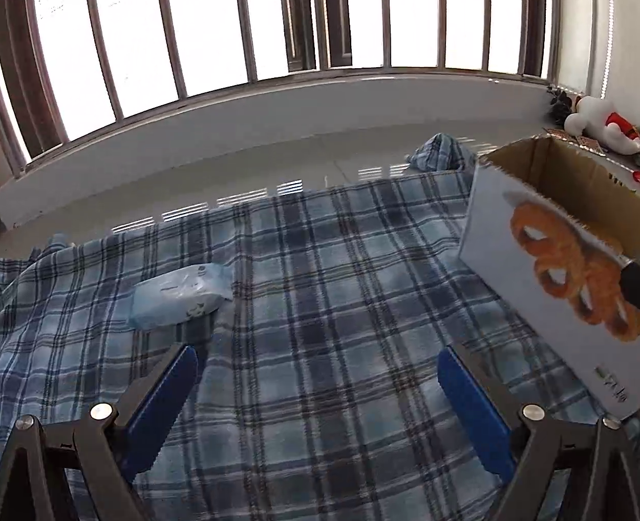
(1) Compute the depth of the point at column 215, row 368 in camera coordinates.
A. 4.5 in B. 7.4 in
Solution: B
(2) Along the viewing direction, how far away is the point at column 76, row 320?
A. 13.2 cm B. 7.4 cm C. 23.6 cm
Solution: C
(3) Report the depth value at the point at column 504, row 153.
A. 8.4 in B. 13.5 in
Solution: A
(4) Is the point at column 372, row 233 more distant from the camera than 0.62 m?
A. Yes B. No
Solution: B
